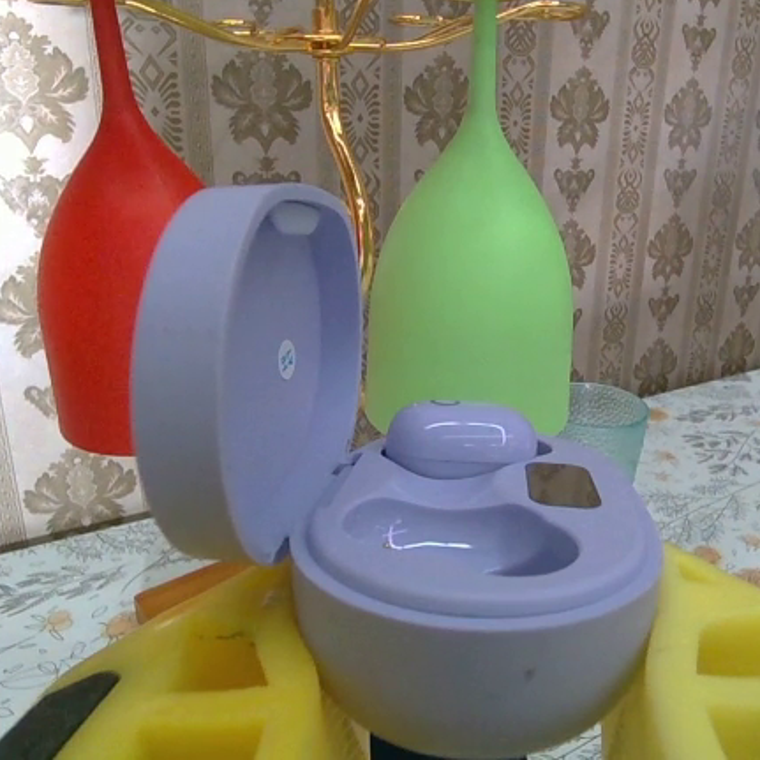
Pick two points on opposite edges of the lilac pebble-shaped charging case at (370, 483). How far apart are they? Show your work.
Real size ≈ 5.7 cm
Opposite edges: (149, 272), (608, 710)
Size in pixels = √((608 − 149)² + (710 − 272)²) = 634 px
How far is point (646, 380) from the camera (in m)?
0.771
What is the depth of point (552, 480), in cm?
8.5
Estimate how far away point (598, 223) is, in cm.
66.6
